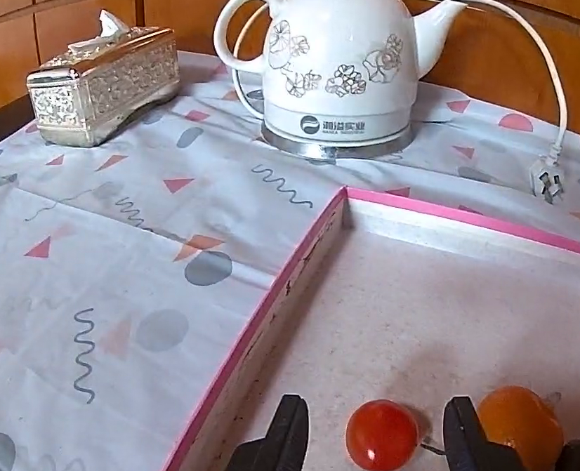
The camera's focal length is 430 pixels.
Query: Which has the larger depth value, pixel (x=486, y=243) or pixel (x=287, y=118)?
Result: pixel (x=287, y=118)
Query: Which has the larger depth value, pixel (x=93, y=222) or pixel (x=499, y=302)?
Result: pixel (x=93, y=222)
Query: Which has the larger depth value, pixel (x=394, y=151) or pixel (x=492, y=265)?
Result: pixel (x=394, y=151)
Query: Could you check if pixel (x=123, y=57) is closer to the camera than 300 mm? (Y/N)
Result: N
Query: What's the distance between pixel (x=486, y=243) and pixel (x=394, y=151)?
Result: 170 mm
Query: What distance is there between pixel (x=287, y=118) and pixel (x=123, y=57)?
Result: 219 mm
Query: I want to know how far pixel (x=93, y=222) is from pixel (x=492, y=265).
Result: 294 mm
